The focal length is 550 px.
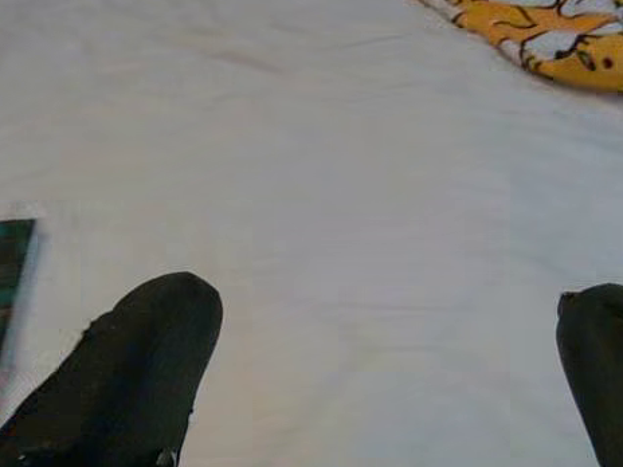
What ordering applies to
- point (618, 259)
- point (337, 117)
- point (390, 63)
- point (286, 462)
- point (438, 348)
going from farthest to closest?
point (390, 63)
point (337, 117)
point (618, 259)
point (438, 348)
point (286, 462)

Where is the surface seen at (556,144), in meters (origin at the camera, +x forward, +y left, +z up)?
(0.452, -0.205, 0.075)

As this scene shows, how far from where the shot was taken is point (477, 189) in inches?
16.05

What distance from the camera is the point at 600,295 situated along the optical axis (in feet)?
0.284

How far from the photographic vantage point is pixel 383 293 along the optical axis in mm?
329

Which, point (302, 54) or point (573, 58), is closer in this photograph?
point (573, 58)

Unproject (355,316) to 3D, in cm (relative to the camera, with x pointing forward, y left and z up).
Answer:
(31.5, -2.5, -4.8)

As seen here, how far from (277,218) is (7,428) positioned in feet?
1.094

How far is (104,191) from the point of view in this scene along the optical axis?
1.424 ft

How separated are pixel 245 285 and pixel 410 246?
0.364 ft

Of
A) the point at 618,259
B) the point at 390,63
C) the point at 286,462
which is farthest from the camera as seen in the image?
the point at 390,63

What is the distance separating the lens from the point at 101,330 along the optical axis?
0.079m

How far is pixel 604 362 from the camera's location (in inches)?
3.22

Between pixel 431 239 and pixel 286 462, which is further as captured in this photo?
pixel 431 239

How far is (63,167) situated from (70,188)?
38 mm

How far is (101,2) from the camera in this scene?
85.9 cm

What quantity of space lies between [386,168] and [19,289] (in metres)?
0.270

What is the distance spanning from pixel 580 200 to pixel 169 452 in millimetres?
382

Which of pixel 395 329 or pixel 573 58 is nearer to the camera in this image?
pixel 395 329

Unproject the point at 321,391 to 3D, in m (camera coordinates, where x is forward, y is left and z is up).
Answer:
(0.277, -0.005, -0.081)

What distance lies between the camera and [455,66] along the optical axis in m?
0.592

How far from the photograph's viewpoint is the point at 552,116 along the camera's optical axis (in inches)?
19.27

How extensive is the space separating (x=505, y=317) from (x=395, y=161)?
0.179 meters
